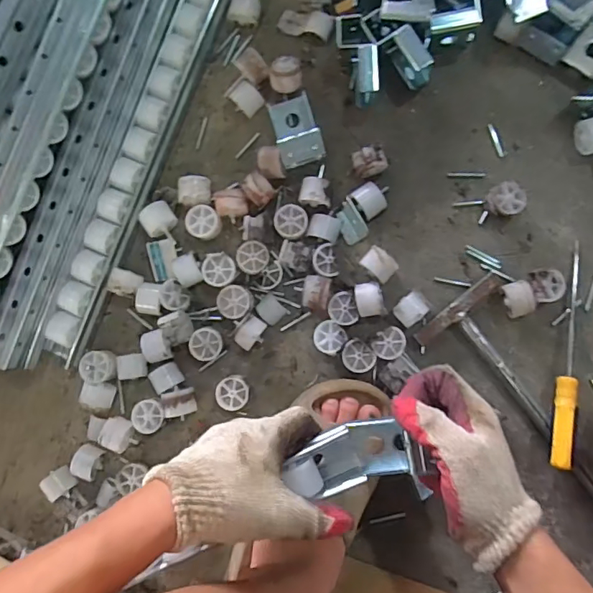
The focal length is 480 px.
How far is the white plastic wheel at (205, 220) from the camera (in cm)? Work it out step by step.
Opposite edges: (184, 222), (221, 222)
Actual span ~ 4.1 cm
Span in pixels = 221 - 184 = 37 px
Distance from the camera = focal length * actual span / span in pixels = 480 * 4.1 / 37 = 53.2 cm
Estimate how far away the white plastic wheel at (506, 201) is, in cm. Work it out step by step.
Opposite edges: (485, 198), (527, 198)
Actual span ~ 4.3 cm
Span in pixels = 527 - 485 = 42 px
Distance from the camera = focal length * actual span / span in pixels = 480 * 4.3 / 42 = 49.1 cm
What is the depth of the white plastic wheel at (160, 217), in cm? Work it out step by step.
Opposite edges: (142, 227), (170, 208)
Actual span ~ 3.8 cm
Span in pixels = sqrt((170 - 142)**2 + (227 - 208)**2) = 34 px
Distance from the camera = focal length * actual span / span in pixels = 480 * 3.8 / 34 = 53.6 cm
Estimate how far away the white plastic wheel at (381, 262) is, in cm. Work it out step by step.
Opposite edges: (366, 252), (392, 275)
Actual span ~ 3.6 cm
Span in pixels = sqrt((392 - 366)**2 + (275 - 252)**2) = 35 px
Distance from the camera = focal length * actual span / span in pixels = 480 * 3.6 / 35 = 49.4 cm
